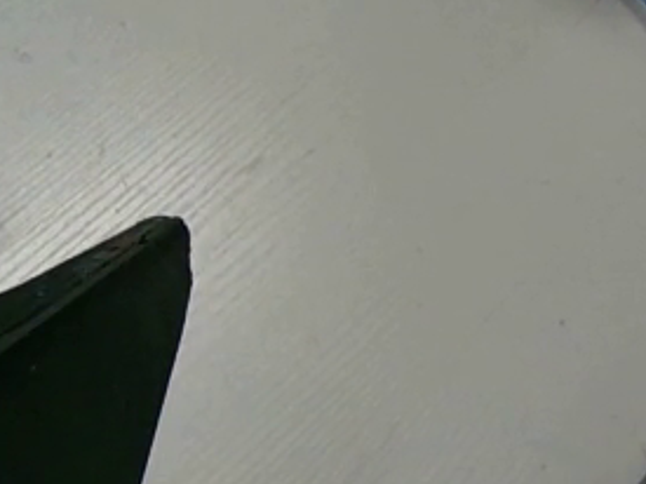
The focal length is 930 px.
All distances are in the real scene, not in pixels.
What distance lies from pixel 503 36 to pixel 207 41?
139 mm

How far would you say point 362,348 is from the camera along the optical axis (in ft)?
1.246

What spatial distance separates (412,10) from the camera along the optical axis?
0.426 m

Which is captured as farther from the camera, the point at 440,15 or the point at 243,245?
the point at 440,15

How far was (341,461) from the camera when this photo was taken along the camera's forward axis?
367 mm

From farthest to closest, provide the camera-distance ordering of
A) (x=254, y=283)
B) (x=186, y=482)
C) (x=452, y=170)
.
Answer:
(x=452, y=170), (x=254, y=283), (x=186, y=482)

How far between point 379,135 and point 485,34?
0.077 metres

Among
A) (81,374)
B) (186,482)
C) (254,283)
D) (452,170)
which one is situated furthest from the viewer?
(452,170)

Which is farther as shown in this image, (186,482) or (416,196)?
(416,196)

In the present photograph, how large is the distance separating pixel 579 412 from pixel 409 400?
0.073 metres

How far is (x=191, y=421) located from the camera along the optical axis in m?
0.363

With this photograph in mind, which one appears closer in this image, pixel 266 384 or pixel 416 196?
pixel 266 384

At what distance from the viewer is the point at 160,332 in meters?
0.144

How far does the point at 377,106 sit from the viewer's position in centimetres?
40.9

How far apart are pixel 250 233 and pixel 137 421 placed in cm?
25.1

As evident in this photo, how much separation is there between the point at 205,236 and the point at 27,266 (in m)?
0.066

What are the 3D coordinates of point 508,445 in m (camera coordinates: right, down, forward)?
(0.076, 0.082, 0.378)

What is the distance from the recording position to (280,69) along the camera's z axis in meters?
0.406

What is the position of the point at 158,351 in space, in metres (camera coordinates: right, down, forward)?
(-0.024, 0.016, 0.144)

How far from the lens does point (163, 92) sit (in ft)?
1.297

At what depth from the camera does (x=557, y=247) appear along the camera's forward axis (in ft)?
1.329

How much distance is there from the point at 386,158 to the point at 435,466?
12.9 centimetres

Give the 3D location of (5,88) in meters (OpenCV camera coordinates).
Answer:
(-0.126, -0.062, 0.385)
